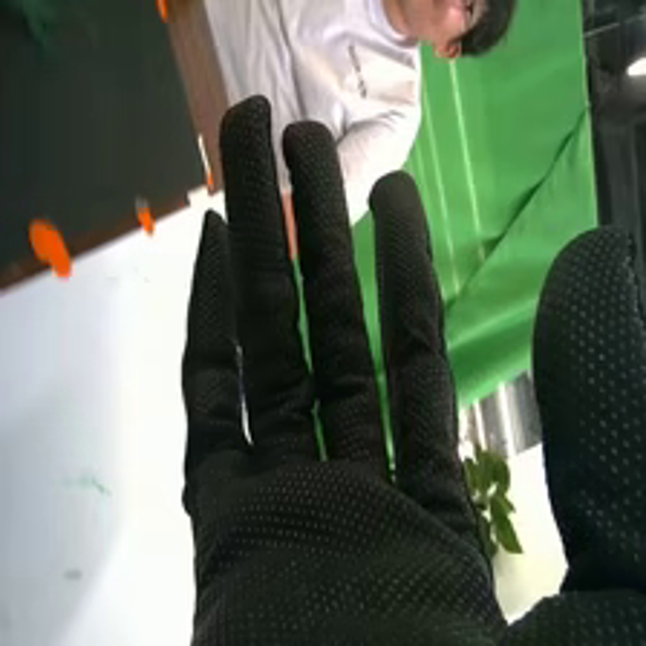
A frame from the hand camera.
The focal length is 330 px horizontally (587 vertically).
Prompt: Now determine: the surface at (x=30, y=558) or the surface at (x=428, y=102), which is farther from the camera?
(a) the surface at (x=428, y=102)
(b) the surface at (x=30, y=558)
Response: (a) the surface at (x=428, y=102)

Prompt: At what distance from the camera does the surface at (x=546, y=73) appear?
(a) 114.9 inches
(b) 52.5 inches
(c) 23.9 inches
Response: (b) 52.5 inches

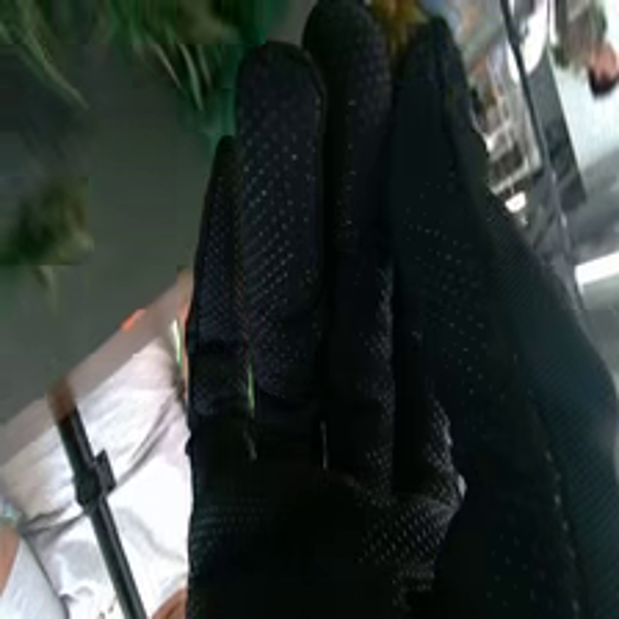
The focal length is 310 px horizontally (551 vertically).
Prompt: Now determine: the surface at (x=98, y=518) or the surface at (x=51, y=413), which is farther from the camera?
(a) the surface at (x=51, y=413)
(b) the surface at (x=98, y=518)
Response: (b) the surface at (x=98, y=518)

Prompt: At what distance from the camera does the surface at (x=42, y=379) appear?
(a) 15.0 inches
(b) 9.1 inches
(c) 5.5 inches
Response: (b) 9.1 inches

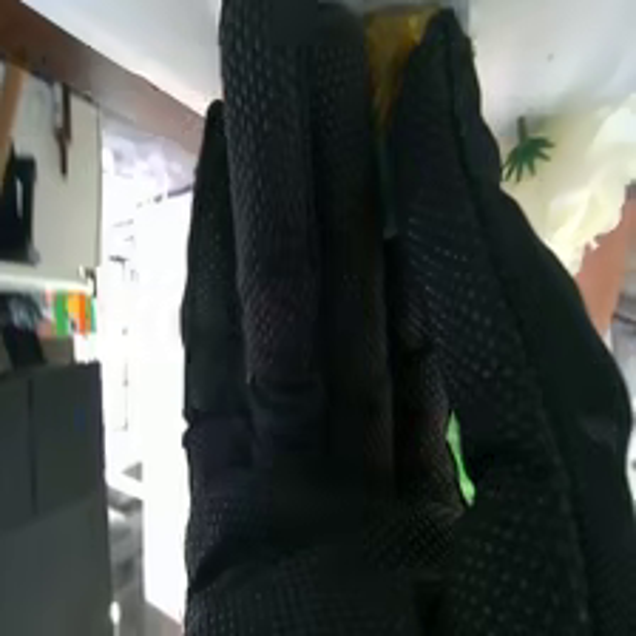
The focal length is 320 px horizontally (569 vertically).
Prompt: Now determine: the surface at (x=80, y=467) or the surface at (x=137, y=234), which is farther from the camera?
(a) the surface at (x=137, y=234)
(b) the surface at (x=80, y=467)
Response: (a) the surface at (x=137, y=234)

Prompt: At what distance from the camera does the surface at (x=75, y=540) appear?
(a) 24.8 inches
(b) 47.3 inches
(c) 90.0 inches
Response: (a) 24.8 inches

